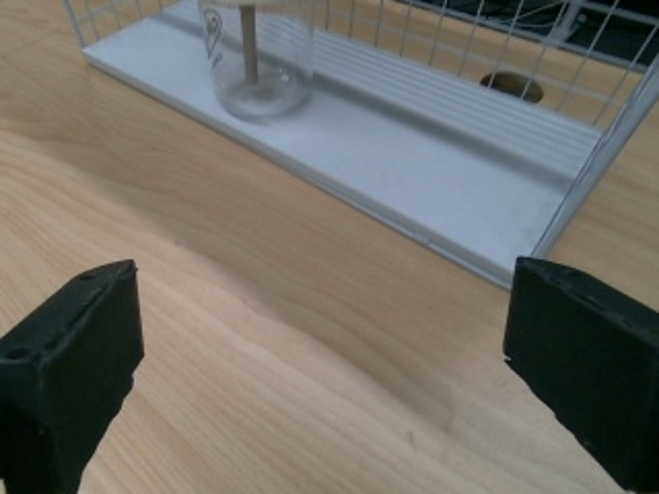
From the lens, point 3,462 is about 57 millimetres away.
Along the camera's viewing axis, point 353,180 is 280 millimetres out.
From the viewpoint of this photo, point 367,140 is 303 millimetres away.
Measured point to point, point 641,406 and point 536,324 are 23 millimetres apart.
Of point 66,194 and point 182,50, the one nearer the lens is point 66,194.
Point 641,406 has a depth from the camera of 69 millimetres.
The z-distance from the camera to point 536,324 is 90 millimetres.
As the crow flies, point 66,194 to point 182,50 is 167 millimetres.
